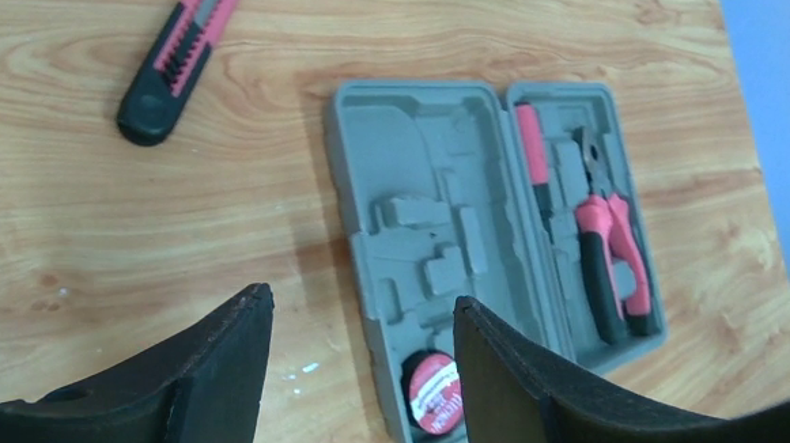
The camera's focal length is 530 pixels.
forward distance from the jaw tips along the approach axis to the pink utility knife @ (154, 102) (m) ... 0.109
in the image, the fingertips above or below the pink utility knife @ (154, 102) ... below
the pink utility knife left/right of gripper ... left
